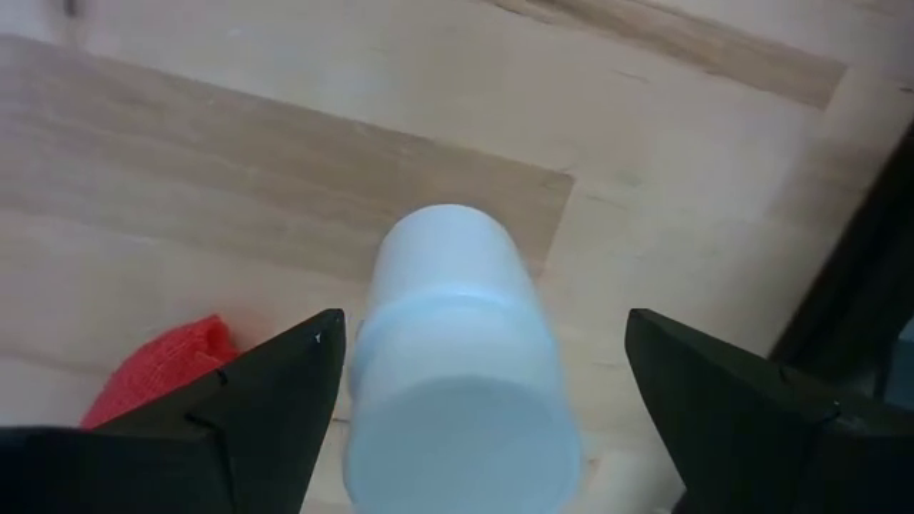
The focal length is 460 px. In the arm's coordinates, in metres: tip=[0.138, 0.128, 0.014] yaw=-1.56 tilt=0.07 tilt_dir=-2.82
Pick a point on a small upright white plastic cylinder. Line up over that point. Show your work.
Small upright white plastic cylinder: pixel (457, 359)
Spot straight below the gripper: (500, 337)
Offset right in the image ≈ -0.012 m
Offset up in the image ≈ 0.022 m (measured parallel to the ground, though from here the point appears below the landing spot)
Image right, in the arm's axes = (cos(yaw), sin(yaw)) = (cos(-1.56), sin(-1.56)) = (0.011, -1.000)
Image up, in the arm's axes = (-sin(yaw), cos(yaw)) = (1.000, 0.011)
Move = offset right · image right + offset up · image up = -0.012 · (0.011, -1.000) + 0.022 · (1.000, 0.011) = (0.022, 0.012) m
Goal = tip + move = (0.138, 0.128) + (0.022, 0.012) = (0.160, 0.140) m
Length of the move = √(0.022² + 0.012²) = 0.025 m
Lined up already (within 0.02 m)? 0.025 ≥ 0.02, so no
